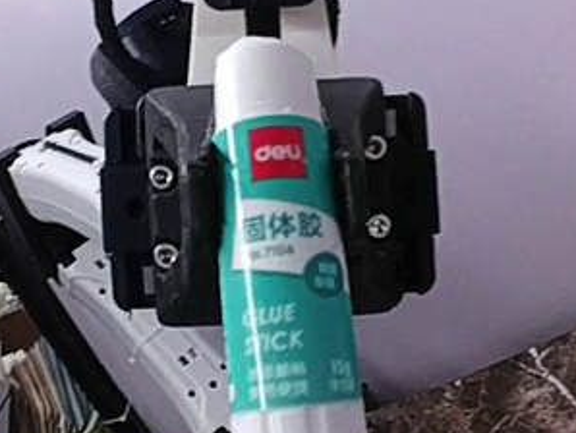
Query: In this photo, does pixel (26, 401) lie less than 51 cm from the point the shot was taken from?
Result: no
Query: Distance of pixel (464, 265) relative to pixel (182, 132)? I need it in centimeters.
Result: That's roughly 55.8 cm.
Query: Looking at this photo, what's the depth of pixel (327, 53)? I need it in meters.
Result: Maybe 0.215 m.
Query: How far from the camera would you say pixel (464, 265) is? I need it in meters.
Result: That's 0.660 m.
